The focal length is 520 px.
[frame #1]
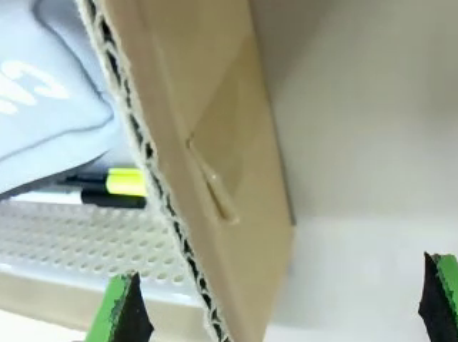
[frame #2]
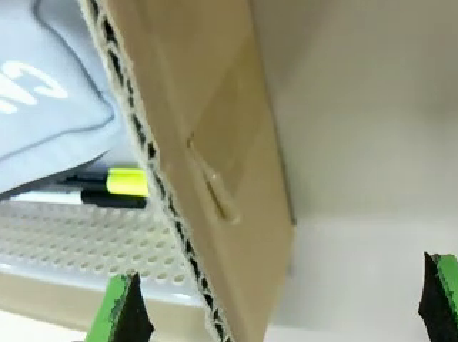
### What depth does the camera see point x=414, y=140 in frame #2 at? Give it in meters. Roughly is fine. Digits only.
0.27

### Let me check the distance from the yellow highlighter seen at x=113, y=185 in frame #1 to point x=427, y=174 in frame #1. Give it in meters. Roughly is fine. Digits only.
0.20

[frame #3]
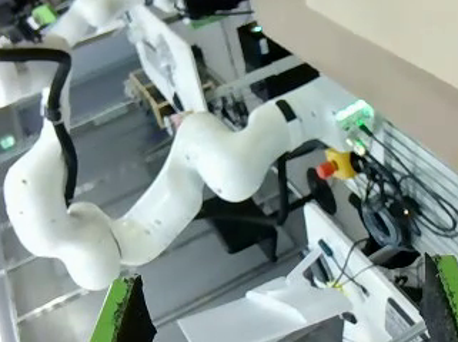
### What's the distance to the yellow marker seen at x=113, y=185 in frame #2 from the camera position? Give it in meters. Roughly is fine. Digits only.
0.35

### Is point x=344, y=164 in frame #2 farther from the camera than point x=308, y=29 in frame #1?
yes

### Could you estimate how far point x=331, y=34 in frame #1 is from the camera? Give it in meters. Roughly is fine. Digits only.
0.25

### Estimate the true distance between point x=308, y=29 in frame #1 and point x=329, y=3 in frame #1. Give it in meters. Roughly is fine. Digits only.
0.02

